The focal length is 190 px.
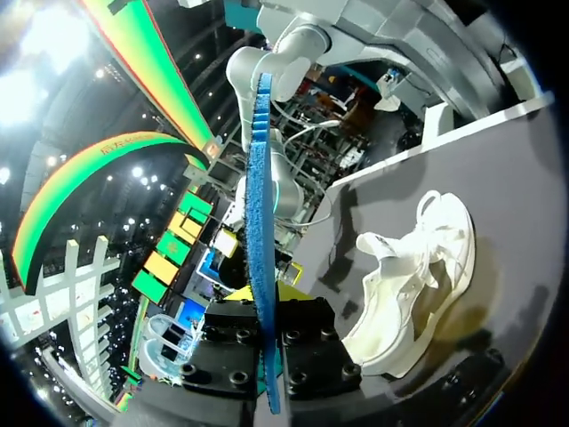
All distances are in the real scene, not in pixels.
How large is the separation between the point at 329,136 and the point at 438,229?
305.8cm

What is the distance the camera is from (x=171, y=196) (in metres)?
5.934

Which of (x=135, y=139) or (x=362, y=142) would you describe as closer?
(x=362, y=142)

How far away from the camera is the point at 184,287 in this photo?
19.439 feet

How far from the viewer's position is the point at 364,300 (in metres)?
0.339

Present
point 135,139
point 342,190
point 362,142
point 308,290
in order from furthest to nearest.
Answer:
point 135,139, point 362,142, point 342,190, point 308,290

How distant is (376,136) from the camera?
2.500m

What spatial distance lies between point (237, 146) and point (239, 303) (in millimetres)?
2535

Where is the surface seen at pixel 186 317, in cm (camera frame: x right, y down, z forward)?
(-336.6, 380.1, 551.6)

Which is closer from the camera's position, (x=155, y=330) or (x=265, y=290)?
(x=265, y=290)

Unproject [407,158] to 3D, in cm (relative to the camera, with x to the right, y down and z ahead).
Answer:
(36.7, -15.4, 42.8)

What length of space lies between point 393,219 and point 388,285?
0.231 meters

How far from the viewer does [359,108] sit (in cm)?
298.8

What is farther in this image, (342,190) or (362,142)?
(362,142)

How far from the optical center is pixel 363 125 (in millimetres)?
3089

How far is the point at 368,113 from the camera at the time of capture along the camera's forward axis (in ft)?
9.798

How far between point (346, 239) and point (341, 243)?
26mm

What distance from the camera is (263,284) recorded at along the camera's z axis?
0.065m

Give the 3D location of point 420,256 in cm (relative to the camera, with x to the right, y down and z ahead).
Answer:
(16.1, 4.9, 16.5)

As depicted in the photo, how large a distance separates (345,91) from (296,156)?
2.336m

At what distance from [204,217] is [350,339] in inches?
104.38

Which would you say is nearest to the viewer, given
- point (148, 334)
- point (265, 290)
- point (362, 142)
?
point (265, 290)

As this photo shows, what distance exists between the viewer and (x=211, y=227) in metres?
2.603
